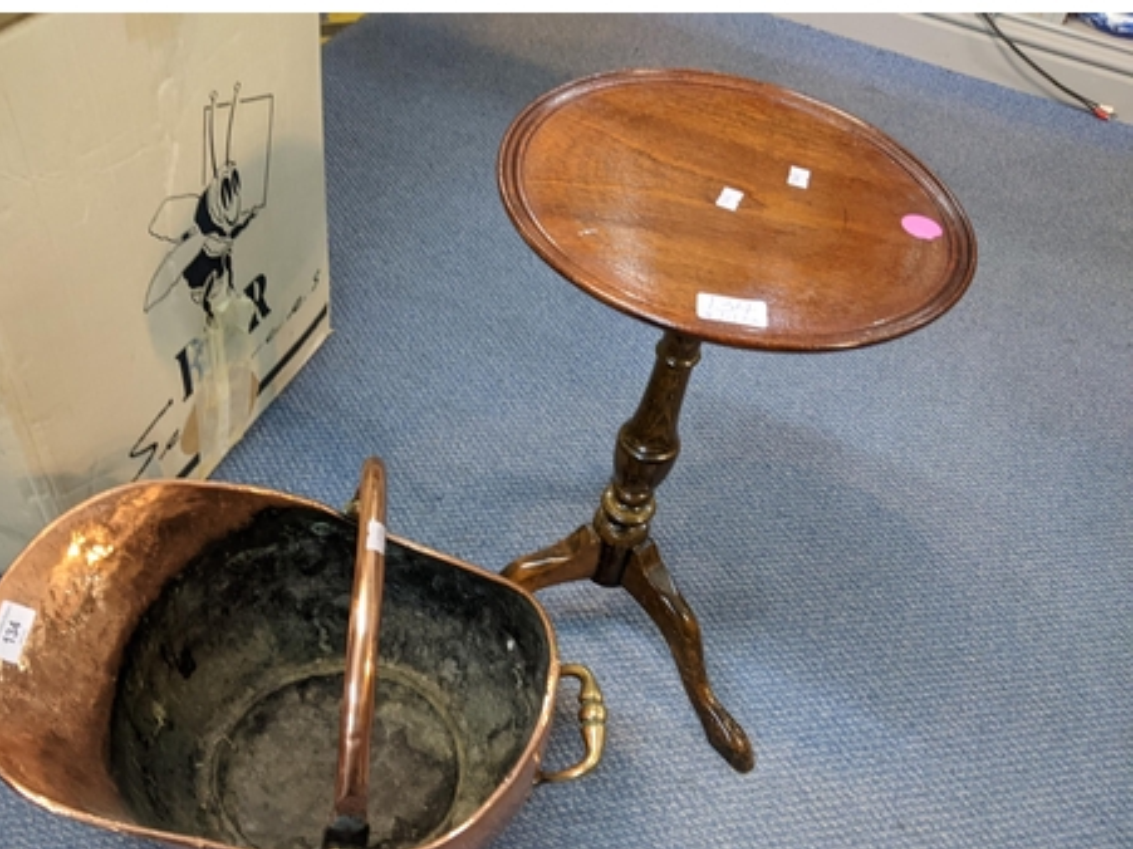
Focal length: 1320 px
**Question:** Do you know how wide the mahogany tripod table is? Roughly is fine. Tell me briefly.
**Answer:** Best guess: 30 cm.

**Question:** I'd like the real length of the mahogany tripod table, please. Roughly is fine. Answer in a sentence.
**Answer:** It's 46 cm long.

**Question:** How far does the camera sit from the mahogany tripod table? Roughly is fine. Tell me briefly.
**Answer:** Approximately 87 cm.

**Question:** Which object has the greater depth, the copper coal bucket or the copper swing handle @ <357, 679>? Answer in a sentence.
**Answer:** The copper coal bucket is the more distant one.

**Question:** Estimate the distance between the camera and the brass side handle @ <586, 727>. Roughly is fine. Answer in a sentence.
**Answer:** I'd estimate 93 cm.

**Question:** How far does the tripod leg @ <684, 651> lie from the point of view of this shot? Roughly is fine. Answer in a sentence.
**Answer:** Its depth is about 111 cm.

